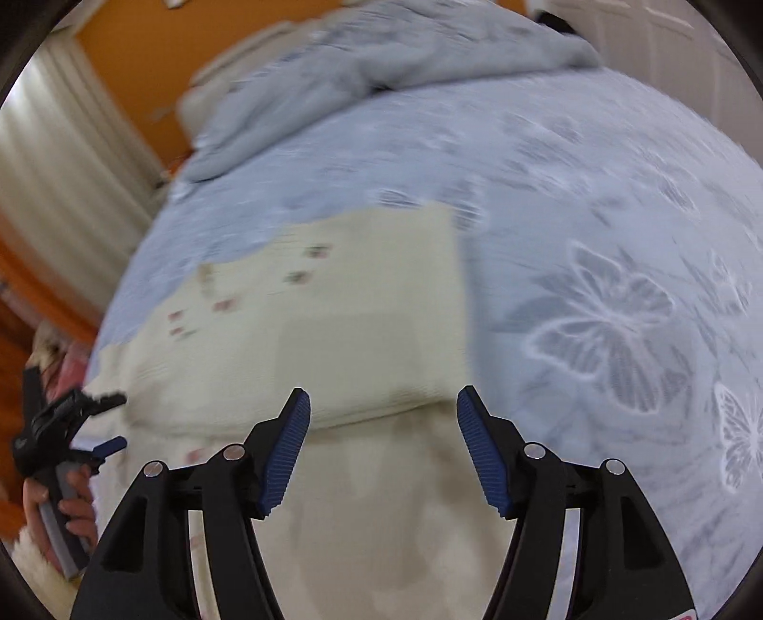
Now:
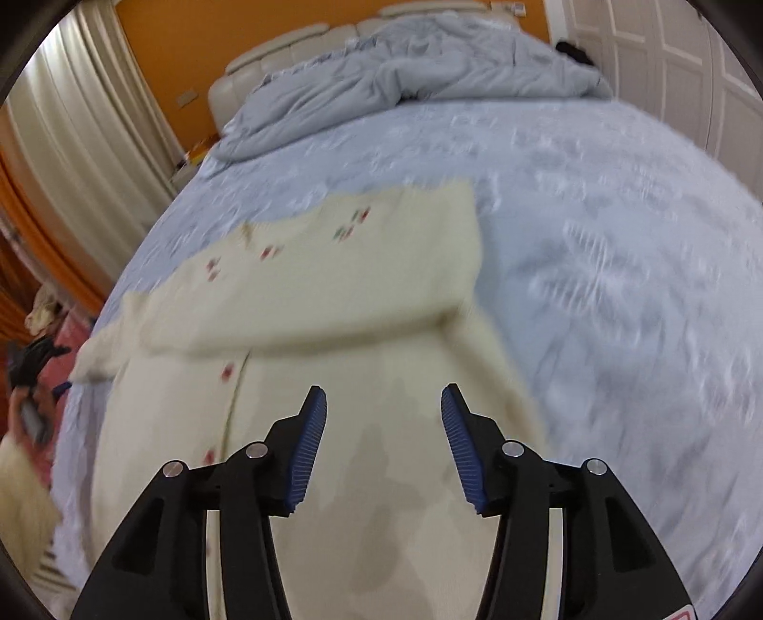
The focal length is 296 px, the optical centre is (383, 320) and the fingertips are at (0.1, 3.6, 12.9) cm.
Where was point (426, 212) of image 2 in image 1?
[394, 243]
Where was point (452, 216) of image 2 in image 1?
[425, 249]
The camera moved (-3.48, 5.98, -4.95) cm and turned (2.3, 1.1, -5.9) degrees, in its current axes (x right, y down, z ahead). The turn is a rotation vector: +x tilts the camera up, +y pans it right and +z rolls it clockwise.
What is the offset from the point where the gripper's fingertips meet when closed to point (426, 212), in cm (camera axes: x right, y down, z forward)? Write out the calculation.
In image 1: (394, 243)
Lens distortion: too large to triangulate
Depth by eye ≈ 31.0 cm
Right of the camera ≈ 4.8 cm
Down from the camera ≈ -12.0 cm
From the fingertips = (right, down, depth) - fingertips = (4.8, -12.0, 31.0) - (0.1, 3.6, 12.9) = (4.7, -15.6, 18.1) cm
Between the fingers? no
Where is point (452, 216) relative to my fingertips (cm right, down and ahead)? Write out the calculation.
In image 1: (425, 249)
Lens distortion: too large to triangulate
Depth by eye ≈ 28.8 cm
Right of the camera ≈ 7.2 cm
Down from the camera ≈ -10.8 cm
From the fingertips = (right, down, depth) - fingertips = (7.2, -10.8, 28.8) - (0.1, 3.6, 12.9) = (7.1, -14.4, 15.9) cm
Between the fingers? no
